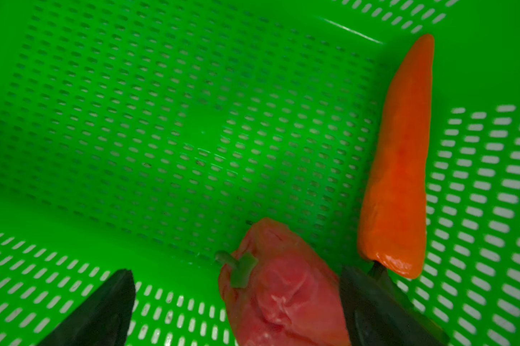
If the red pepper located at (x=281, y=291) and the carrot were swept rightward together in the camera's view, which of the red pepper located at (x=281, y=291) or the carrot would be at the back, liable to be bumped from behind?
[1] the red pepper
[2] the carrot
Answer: 1
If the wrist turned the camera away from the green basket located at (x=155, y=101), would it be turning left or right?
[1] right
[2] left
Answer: 1
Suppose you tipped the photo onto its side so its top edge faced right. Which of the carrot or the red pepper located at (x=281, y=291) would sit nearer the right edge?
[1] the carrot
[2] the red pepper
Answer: 1
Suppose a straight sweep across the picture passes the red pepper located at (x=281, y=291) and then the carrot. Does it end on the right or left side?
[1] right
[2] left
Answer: 1
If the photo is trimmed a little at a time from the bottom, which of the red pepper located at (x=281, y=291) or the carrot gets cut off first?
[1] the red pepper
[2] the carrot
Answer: 1
